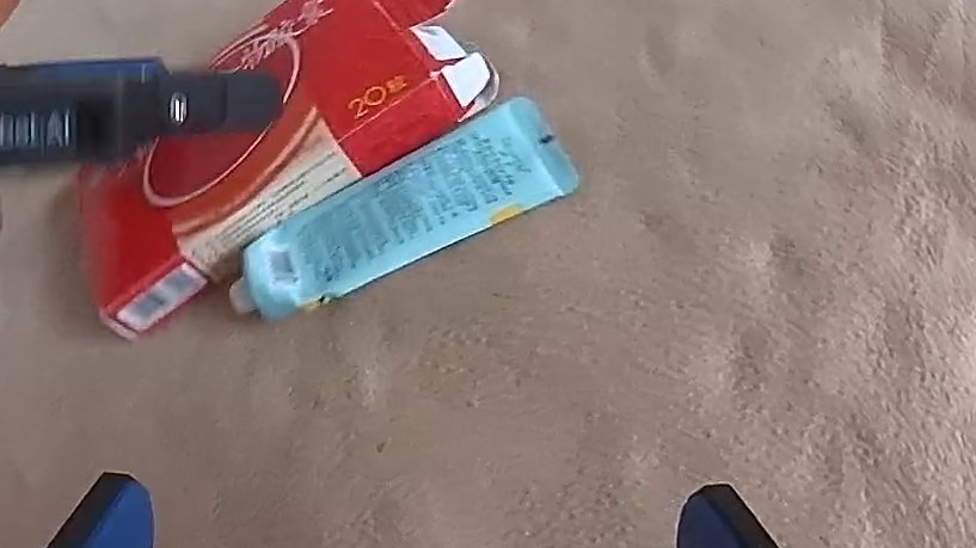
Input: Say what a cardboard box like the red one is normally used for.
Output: It is normally used to package and hold products.
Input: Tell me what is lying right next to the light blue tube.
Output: A red box is lying right next to it.
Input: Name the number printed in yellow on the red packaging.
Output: 20
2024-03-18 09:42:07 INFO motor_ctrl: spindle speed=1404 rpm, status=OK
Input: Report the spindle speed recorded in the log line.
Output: 1404 rpm
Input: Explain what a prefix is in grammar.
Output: A prefix is a group of letters added to the start of a word to change its meaning.
